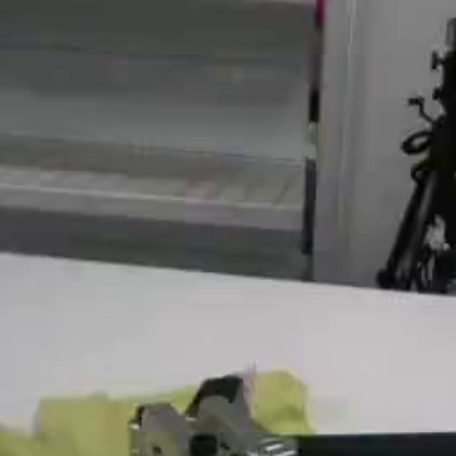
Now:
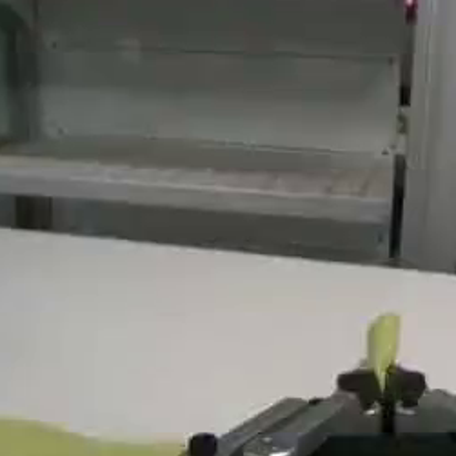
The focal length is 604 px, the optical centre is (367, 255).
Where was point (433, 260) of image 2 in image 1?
[351, 265]
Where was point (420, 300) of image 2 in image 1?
[313, 311]
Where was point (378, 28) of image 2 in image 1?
[289, 35]
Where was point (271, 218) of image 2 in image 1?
[190, 224]
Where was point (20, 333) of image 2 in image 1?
out of view
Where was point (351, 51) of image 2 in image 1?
[270, 57]
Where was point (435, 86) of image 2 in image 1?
[354, 93]
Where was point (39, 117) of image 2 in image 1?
out of view
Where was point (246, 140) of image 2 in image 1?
[163, 145]
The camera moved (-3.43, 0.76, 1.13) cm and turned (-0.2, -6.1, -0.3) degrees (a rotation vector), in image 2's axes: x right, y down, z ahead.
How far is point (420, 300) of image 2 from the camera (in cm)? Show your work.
Same point in image 1: (313, 311)
Lens distortion: small
Without the rotation = (313, 311) rotated by (0.2, 6.1, 0.3) degrees = (377, 309)
Parallax in x = 377 - 420 = -43 px
Pixels from centre = 377 - 367 = 10 px
Depth = (focal length * move right - pixels from centre * move ahead) / parallax = (604 * (-3.43) - 10 * 1.13) / (-43) = (-2071.72 - 11.3) / (-43) = -2083.02 / (-43) = 48.4 cm
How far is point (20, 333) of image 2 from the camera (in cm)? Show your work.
Same point in image 1: out of view, so can't triangulate
Depth: about 40.9 cm
